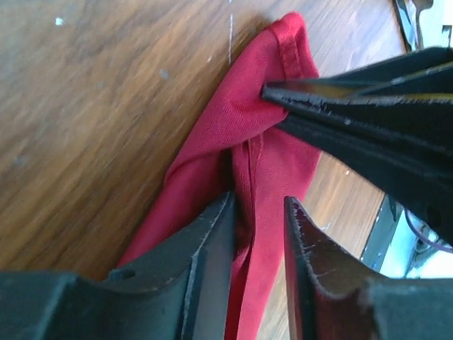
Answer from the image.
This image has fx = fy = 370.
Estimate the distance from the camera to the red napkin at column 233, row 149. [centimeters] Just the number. 14.4
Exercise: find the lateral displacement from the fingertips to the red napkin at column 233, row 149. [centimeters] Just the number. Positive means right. -0.9
